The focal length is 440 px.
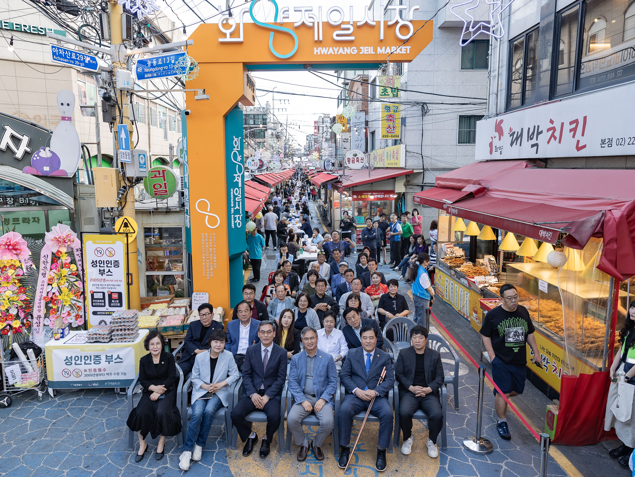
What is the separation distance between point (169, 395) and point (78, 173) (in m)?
7.64

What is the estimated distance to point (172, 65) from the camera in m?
6.88

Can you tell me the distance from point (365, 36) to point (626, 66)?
424cm

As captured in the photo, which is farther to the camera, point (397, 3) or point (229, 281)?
point (397, 3)

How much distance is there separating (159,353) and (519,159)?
26.9 feet

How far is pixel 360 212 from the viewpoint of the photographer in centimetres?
2174

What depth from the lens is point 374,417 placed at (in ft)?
17.2

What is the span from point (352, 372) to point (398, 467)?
116cm

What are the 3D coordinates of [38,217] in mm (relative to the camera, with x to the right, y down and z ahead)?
(-5964, -457, 9213)

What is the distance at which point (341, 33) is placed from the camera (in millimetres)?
8253

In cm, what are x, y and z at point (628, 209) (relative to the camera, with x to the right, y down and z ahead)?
(337, -32, 490)

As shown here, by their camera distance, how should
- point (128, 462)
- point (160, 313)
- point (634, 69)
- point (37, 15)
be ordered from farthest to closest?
point (37, 15) > point (160, 313) > point (634, 69) > point (128, 462)

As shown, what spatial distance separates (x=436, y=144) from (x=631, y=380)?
1585 centimetres

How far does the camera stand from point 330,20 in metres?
8.25

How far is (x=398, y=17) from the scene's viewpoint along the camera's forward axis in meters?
8.53

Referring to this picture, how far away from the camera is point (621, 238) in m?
4.83

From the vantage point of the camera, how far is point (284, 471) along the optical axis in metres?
5.03

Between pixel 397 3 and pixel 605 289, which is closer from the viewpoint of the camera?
pixel 605 289

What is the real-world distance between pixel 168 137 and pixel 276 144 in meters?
46.4

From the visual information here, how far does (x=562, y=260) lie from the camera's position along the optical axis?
553cm

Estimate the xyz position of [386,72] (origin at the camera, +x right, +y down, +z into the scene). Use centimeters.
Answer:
(323, -777, 2082)

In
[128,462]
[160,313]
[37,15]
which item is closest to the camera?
[128,462]

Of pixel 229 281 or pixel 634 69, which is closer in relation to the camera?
pixel 634 69
